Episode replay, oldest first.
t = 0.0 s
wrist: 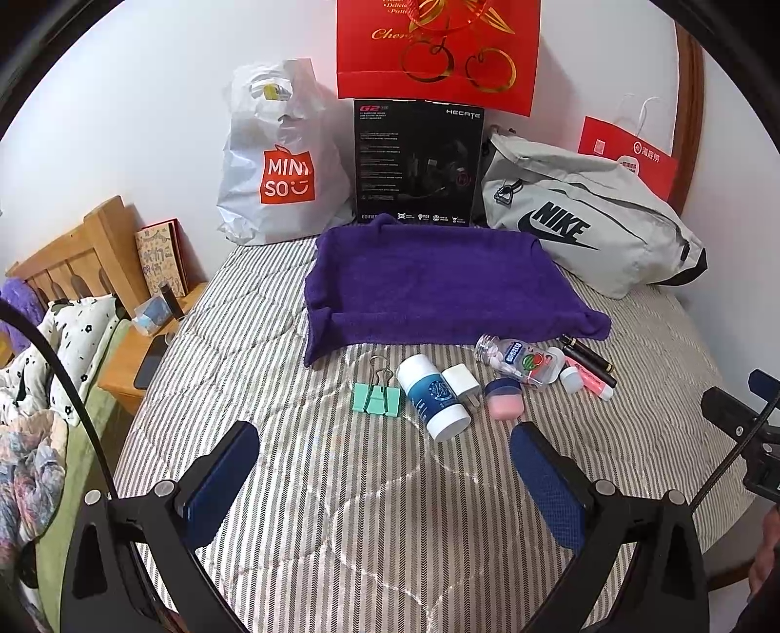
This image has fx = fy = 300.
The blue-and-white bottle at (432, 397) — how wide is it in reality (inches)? 1.4
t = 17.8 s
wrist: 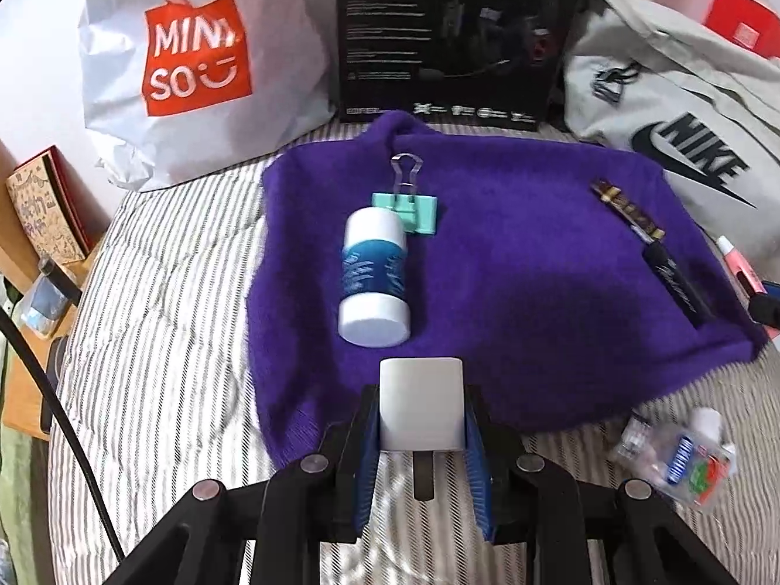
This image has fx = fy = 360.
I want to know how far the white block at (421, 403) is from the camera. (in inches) 4.1
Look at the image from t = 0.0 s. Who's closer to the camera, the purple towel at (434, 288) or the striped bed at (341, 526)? striped bed
